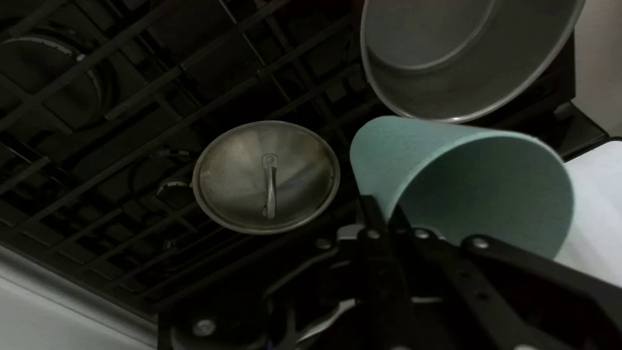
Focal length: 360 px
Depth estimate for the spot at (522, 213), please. ~17.9 cm
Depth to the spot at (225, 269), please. ~59.7 cm
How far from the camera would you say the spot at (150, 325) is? ~69.4 cm
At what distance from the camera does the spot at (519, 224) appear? ~18.0 cm
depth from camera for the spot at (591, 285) ~9.9 cm
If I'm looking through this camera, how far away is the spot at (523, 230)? ~17.8 cm
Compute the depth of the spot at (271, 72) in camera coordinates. ~39.3 cm
